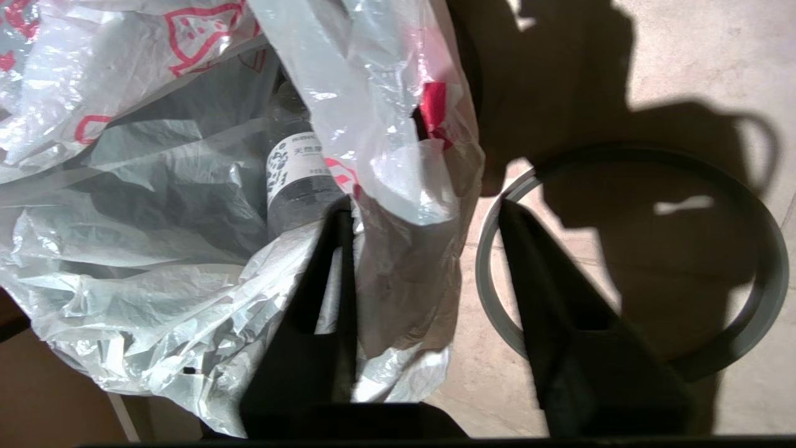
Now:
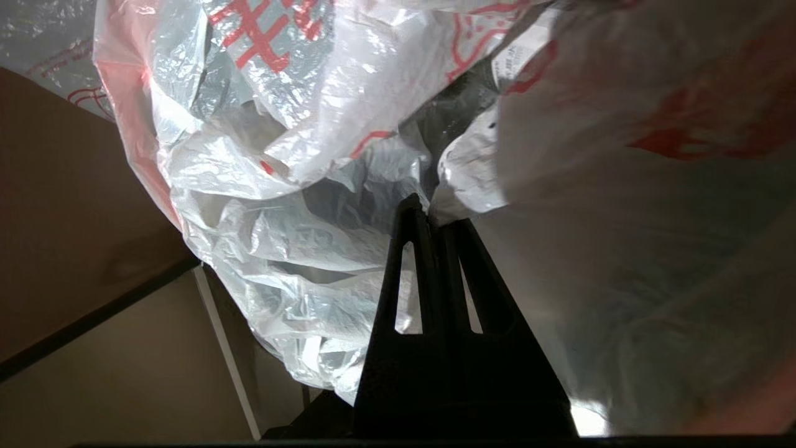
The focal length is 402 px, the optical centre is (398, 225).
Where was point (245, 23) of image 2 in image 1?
out of view
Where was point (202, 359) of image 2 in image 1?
[79, 410]
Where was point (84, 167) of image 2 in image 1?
out of view
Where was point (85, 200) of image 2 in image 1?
out of view
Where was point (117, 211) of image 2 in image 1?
out of view
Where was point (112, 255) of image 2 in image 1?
out of view
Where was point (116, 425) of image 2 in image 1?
out of view
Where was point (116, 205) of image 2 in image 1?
out of view
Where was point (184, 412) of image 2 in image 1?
out of view
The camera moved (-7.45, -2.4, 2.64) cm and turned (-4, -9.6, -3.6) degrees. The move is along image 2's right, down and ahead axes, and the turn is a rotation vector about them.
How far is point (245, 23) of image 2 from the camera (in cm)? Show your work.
In image 1: out of view, so can't triangulate
Depth by eye ≈ 12.4 cm
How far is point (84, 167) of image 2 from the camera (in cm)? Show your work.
In image 1: out of view, so can't triangulate
Depth by eye ≈ 55.9 cm
